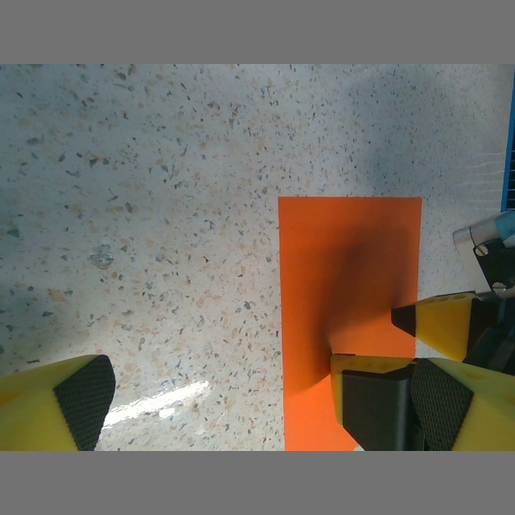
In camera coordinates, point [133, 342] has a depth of 11.9 cm.
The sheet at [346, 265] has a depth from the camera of 21.7 cm.
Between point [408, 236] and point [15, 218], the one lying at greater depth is point [408, 236].
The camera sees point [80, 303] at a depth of 10.6 cm.
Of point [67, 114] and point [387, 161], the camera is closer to point [67, 114].
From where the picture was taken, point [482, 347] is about 15.8 cm away.
